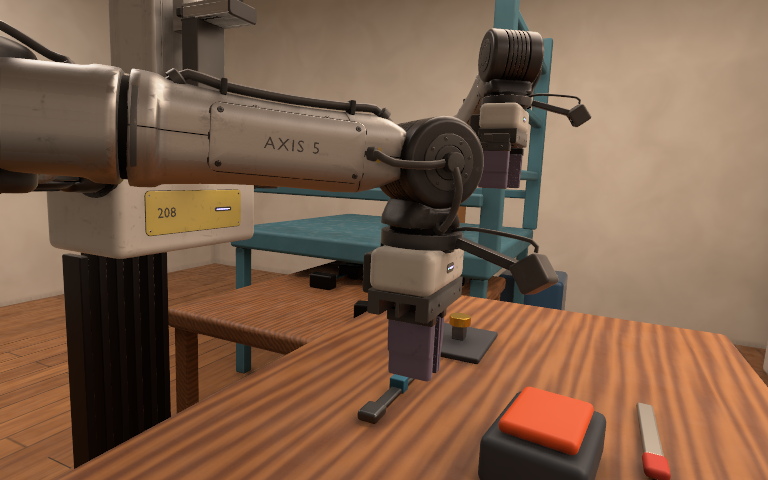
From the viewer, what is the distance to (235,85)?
30.9 centimetres

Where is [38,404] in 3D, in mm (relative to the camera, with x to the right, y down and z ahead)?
(-1499, 714, 2013)

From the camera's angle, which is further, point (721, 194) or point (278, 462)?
point (721, 194)

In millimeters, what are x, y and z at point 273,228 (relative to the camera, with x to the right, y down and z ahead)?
(-551, -57, 2315)

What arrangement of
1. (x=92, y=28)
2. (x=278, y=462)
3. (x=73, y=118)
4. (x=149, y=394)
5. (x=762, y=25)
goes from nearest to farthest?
(x=73, y=118) → (x=278, y=462) → (x=149, y=394) → (x=762, y=25) → (x=92, y=28)

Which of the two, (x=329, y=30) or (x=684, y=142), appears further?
(x=329, y=30)

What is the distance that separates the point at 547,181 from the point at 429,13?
1.686 metres

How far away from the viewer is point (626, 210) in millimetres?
3365

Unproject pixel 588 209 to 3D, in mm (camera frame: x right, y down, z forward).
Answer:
(1530, -228, 3471)

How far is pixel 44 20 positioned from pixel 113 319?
322.5cm

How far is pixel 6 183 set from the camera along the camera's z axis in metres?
0.280

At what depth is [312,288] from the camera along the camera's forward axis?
2.002 metres

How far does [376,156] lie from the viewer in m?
0.337

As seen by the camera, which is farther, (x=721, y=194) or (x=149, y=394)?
(x=721, y=194)

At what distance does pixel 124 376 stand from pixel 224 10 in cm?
114.0

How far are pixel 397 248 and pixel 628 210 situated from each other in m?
3.476

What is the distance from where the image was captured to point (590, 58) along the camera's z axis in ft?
11.013

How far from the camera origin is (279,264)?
15.624ft

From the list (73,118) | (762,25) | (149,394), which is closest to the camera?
(73,118)

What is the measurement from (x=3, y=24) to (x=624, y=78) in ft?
12.152

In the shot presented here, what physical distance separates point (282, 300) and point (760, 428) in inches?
59.53

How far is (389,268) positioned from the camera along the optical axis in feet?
1.189

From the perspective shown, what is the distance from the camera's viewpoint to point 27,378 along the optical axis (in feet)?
7.375
